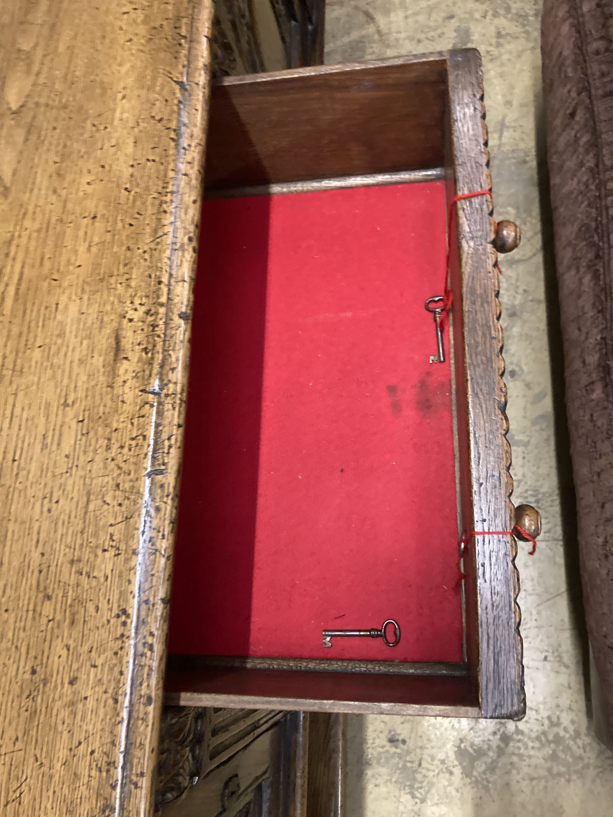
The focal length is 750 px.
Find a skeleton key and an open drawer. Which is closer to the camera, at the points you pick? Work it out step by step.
Skeleton key: pixel (364, 634), depth: about 61.4 cm
Open drawer: pixel (347, 403), depth: about 67.7 cm
Depths: 61.4 < 67.7
Closer to the camera: skeleton key
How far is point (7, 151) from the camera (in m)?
0.512
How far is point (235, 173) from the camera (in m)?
0.737
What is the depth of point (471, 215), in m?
0.529
